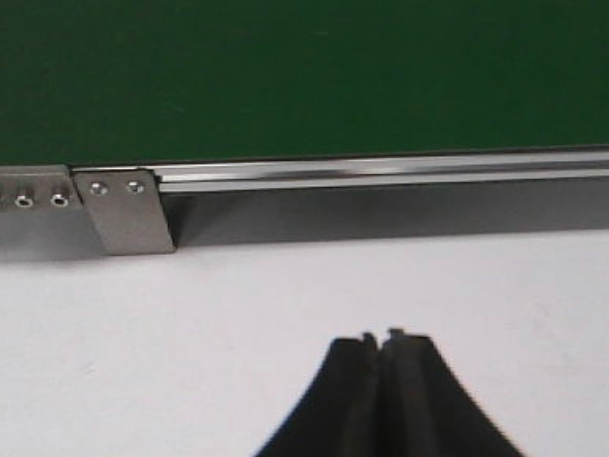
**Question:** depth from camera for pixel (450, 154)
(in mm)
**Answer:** 347 millimetres

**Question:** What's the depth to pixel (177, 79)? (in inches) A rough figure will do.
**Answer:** 15 inches

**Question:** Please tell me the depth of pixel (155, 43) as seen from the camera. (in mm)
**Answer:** 388 millimetres

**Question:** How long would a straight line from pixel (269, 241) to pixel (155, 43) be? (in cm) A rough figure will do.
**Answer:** 11 centimetres

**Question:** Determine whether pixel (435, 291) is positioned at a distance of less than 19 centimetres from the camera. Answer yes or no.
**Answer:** No

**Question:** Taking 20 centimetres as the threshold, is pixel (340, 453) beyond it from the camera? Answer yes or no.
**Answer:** No

